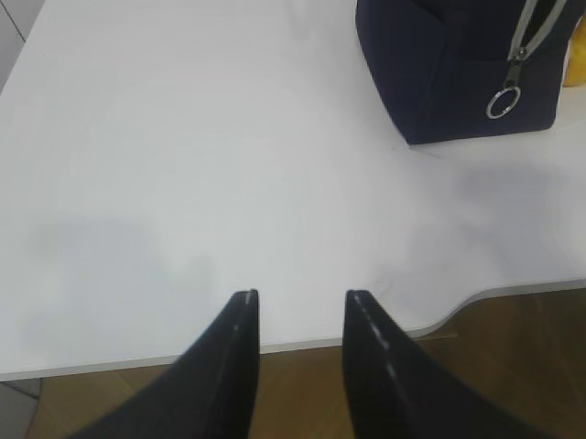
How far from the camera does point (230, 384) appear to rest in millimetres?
76

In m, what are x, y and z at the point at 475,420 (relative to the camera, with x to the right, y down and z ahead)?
(0.026, 0.030, 0.064)

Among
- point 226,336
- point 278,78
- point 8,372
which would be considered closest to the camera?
point 226,336

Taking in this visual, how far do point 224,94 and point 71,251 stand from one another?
0.575ft

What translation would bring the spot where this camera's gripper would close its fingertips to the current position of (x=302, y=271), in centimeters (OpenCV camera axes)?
(0.4, 1.0, 18.1)

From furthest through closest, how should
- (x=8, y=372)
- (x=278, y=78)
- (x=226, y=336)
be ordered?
1. (x=278, y=78)
2. (x=8, y=372)
3. (x=226, y=336)

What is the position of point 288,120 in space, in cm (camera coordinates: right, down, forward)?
(-0.3, -6.9, 37.2)

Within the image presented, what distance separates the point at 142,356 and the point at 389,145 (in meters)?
0.230

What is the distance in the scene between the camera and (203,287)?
0.299 metres

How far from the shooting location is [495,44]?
27.5 centimetres

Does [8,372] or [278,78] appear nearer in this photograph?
[8,372]

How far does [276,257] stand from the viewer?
0.307m

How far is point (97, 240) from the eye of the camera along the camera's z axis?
322 millimetres

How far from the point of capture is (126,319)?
0.292m

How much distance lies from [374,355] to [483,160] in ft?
0.942

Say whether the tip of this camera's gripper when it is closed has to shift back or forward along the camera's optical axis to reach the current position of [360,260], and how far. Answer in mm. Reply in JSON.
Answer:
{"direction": "forward", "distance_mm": 182}

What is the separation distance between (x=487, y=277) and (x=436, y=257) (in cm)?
3.3

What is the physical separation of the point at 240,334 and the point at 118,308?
23.2 cm

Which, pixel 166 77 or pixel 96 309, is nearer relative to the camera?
pixel 96 309

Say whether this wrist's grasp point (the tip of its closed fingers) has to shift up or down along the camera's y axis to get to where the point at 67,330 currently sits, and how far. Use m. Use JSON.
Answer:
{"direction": "down", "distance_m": 0.045}

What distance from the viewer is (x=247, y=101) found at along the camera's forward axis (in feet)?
1.264

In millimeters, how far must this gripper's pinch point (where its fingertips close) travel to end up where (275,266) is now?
184

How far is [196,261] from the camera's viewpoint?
1.014ft

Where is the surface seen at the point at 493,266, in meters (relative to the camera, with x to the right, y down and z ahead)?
(0.131, 0.041, 0.296)

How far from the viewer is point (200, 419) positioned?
0.063m

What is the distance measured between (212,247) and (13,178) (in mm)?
175
